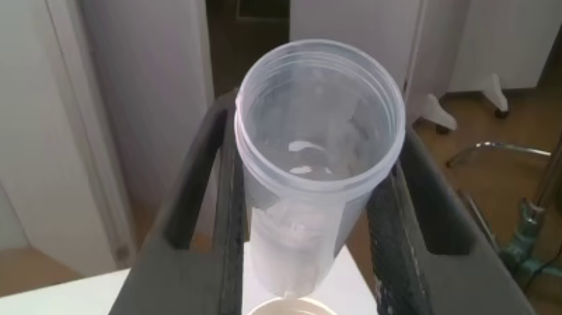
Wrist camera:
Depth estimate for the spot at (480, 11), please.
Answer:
1.69 metres
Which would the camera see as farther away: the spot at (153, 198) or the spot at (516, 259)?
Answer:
the spot at (153, 198)
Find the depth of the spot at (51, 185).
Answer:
1.07 metres
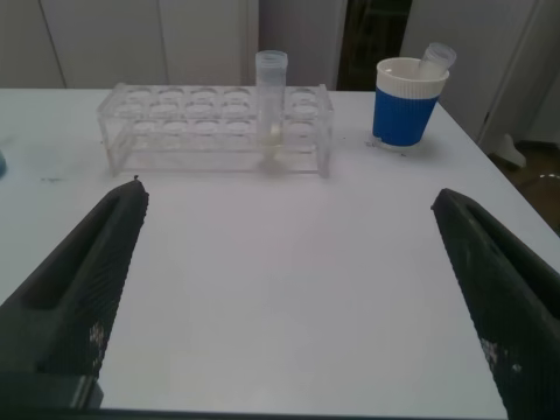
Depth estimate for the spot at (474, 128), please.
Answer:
1.61 metres
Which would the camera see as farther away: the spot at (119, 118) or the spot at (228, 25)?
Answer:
the spot at (228, 25)
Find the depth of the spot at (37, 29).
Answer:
1.24 metres
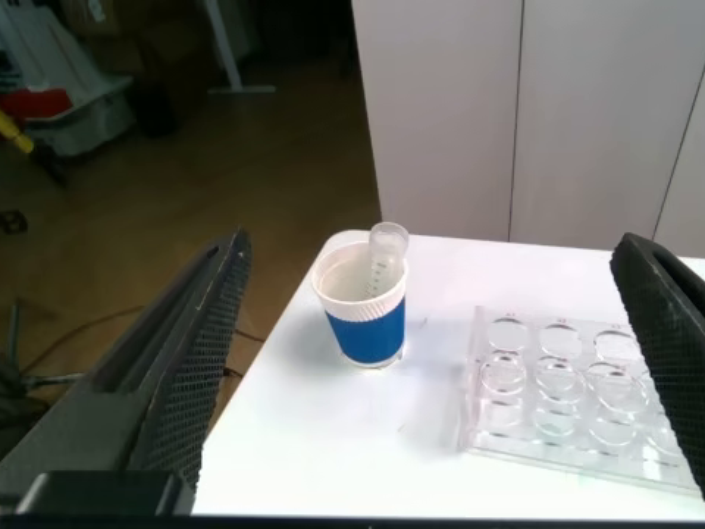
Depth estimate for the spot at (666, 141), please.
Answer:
1.10 metres
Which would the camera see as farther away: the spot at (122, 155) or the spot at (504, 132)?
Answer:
the spot at (122, 155)
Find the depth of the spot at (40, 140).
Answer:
2.83 metres
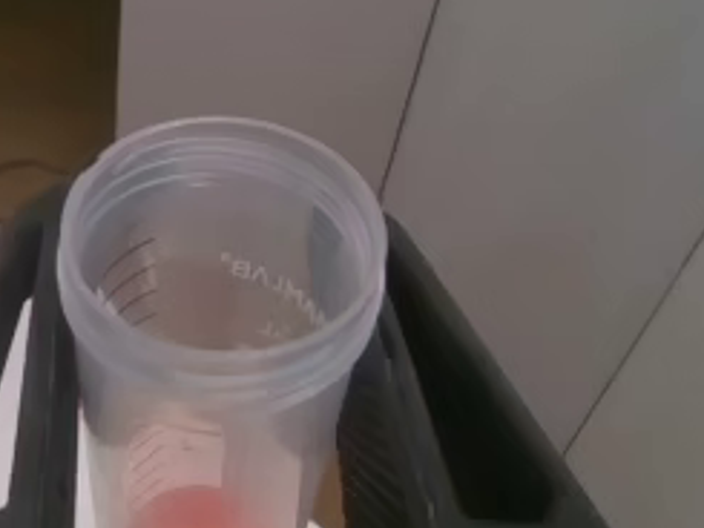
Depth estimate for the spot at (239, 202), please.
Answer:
0.12 metres
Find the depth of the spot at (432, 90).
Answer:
1.30 metres
